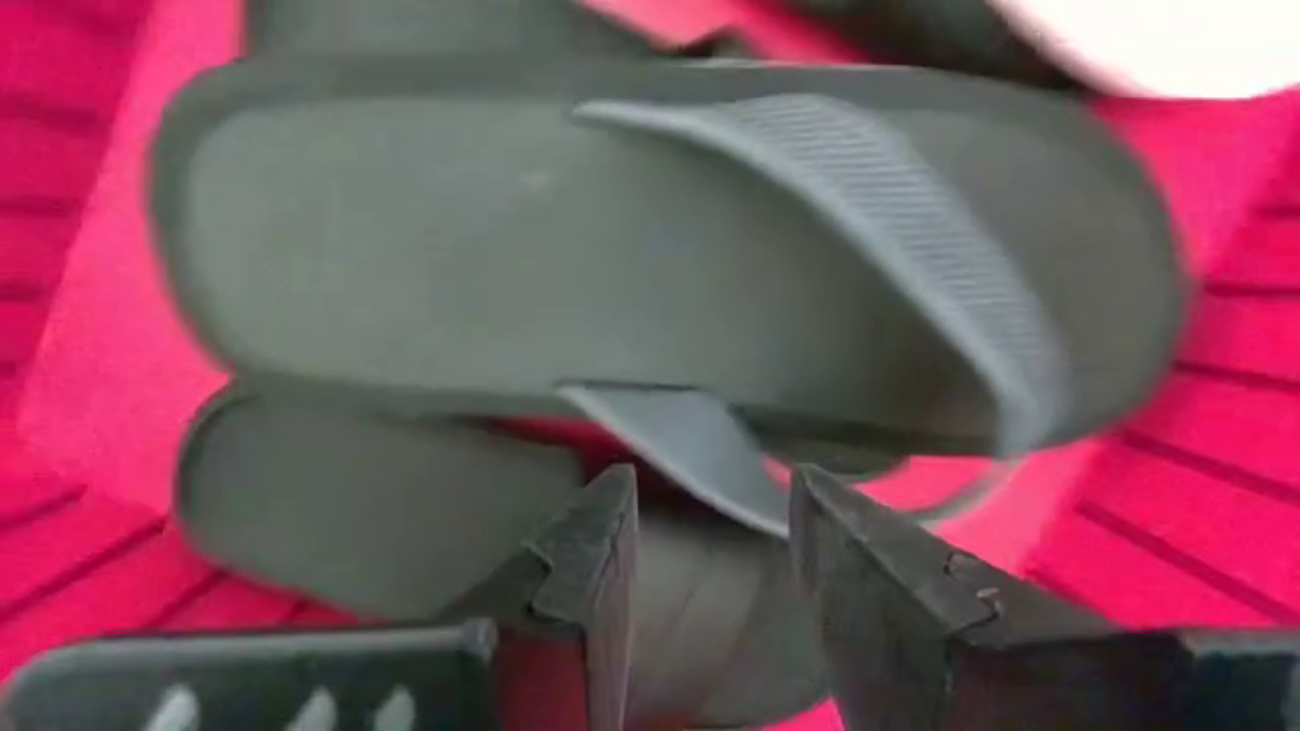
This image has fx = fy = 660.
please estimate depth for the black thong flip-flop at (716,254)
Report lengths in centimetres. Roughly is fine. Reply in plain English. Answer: Looks like 15cm.
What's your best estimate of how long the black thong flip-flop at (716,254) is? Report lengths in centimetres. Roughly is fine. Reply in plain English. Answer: It comes to about 24cm.
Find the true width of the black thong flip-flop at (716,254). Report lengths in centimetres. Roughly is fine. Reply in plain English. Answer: About 9cm.
